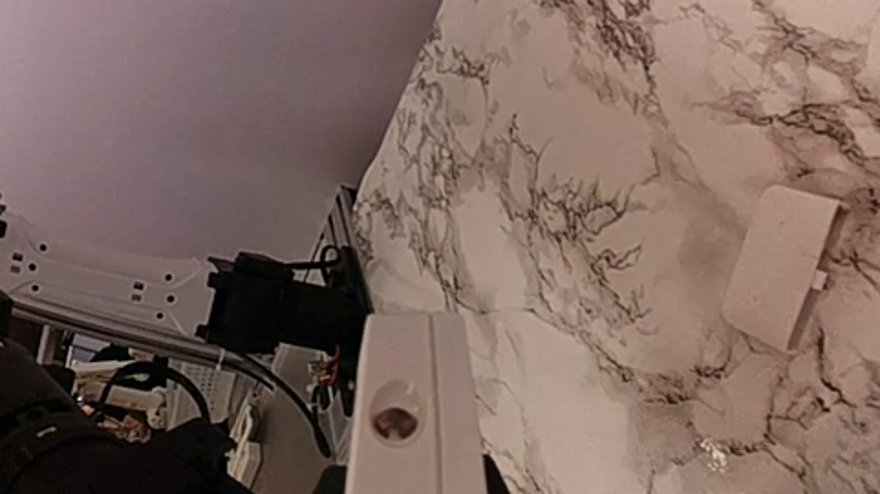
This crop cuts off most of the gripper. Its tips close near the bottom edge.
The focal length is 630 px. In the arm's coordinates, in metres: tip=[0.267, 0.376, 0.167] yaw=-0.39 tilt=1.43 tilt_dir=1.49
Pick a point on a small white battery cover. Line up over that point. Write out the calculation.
Small white battery cover: pixel (783, 266)
Spot straight below the gripper: (853, 483)
Offset right in the image ≈ 0.008 m (measured parallel to the ground, though from here the point appears left of the landing spot)
Offset up in the image ≈ 0.079 m
Image right, in the arm's axes = (cos(yaw), sin(yaw)) = (cos(-0.39), sin(-0.39)) = (0.925, -0.380)
Image up, in the arm's axes = (-sin(yaw), cos(yaw)) = (0.380, 0.925)
Move = offset right × image right + offset up × image up = 0.008 × (0.925, -0.380) + 0.079 × (0.380, 0.925) = (0.037, 0.070) m
Target = tip + move = (0.267, 0.376) + (0.037, 0.070) = (0.304, 0.446) m
Length of the move = √(0.037² + 0.070²) = 0.079 m
Lined up before moving (within 0.02 m)? 0.079 ≥ 0.02, so no
